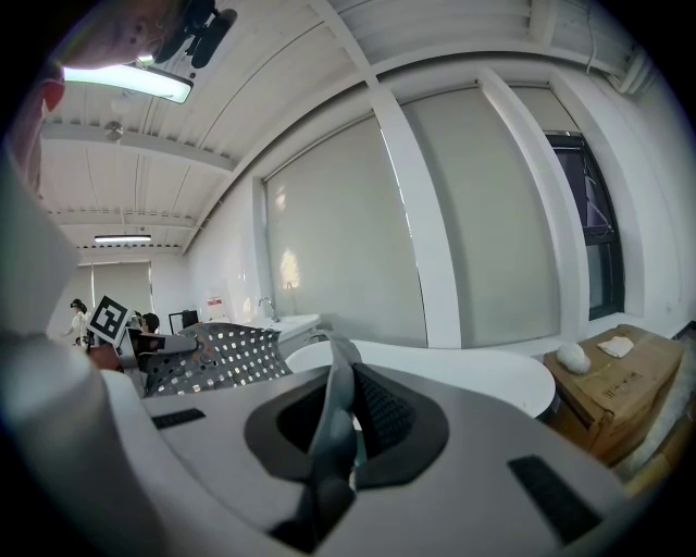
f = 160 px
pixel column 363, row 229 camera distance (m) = 1.27
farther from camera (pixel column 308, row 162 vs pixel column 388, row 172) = pixel column 308, row 162
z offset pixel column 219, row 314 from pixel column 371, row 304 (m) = 0.72
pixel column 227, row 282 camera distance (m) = 2.04
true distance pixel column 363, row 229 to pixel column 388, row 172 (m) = 0.50
